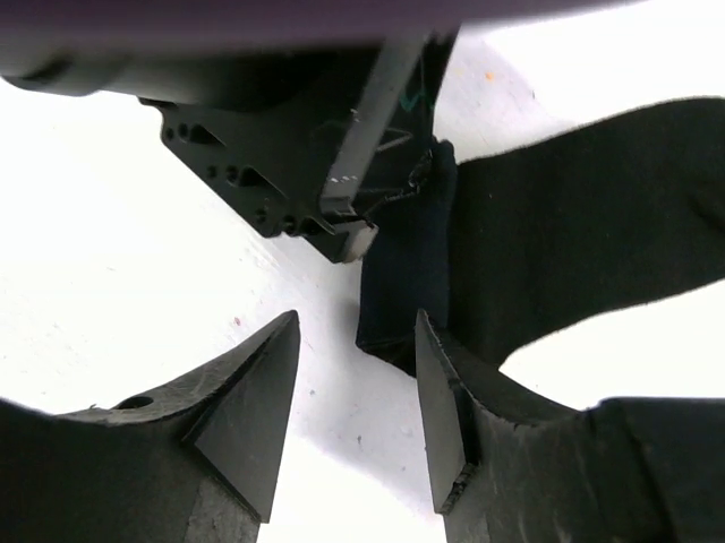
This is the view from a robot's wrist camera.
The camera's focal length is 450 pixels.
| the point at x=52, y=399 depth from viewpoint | 18.2 cm |
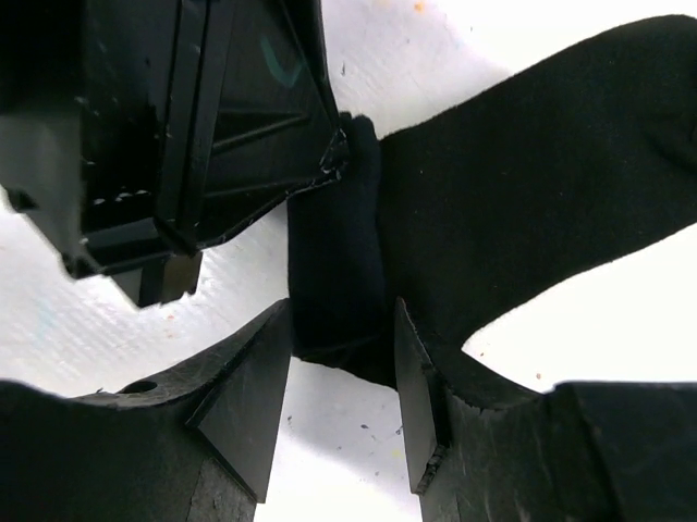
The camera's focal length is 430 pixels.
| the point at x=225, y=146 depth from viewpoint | 9.5 cm |
